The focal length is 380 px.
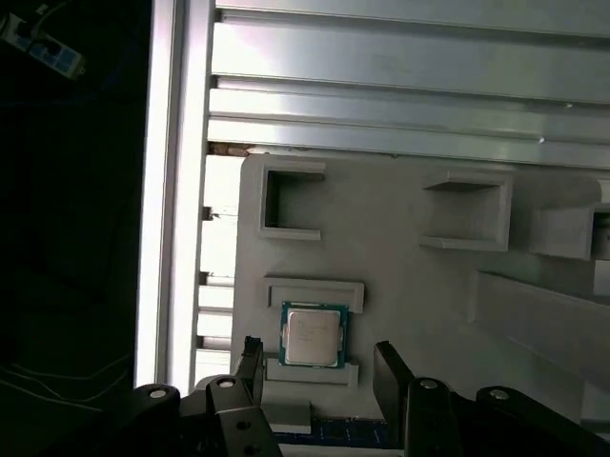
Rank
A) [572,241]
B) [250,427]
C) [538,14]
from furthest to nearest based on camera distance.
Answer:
[538,14] > [572,241] > [250,427]

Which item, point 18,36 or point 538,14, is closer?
point 538,14

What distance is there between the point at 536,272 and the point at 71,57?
1254mm

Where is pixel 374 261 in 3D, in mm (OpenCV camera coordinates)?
(42, 15, 225)

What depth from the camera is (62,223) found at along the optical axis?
1.068 m

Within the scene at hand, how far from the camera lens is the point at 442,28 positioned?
0.227 meters

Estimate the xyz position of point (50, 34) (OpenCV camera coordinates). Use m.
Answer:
(-0.706, -0.563, 1.045)

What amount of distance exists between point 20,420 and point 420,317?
4.412ft

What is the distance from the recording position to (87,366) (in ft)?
3.564

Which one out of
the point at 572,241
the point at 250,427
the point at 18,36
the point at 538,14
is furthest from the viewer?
the point at 18,36

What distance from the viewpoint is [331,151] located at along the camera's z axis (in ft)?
0.756

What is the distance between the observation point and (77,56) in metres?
1.049

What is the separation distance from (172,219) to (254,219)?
0.052 metres

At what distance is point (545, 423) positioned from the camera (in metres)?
0.089

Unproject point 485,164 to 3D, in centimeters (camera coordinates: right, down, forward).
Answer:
(11.2, -4.4, 23.1)

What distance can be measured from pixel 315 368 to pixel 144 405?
138 mm

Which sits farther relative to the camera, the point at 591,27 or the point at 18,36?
the point at 18,36

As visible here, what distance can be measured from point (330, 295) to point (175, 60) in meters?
0.169

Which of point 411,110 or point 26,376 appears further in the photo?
point 26,376

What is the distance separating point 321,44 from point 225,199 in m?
0.111

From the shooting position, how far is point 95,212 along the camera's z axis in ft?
3.502

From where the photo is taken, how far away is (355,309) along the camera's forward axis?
21.5cm

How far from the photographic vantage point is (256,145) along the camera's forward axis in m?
0.231
